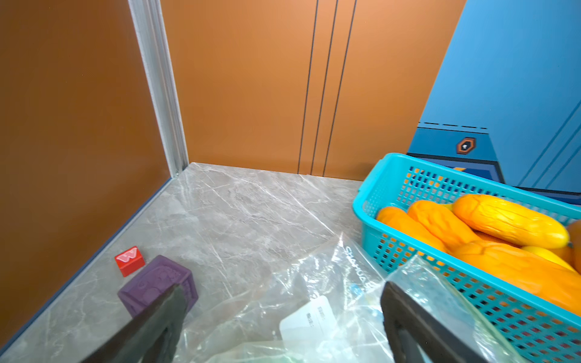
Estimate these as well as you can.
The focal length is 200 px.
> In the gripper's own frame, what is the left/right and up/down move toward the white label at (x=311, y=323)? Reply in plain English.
To line the gripper up with the white label at (x=311, y=323) in its own frame, it should move 34 mm right and 177 mm down.
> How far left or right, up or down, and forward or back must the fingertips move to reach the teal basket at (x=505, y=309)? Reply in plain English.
Should be 239 mm right, 130 mm down and 73 mm forward.
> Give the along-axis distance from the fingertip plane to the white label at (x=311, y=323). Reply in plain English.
87 mm ahead.
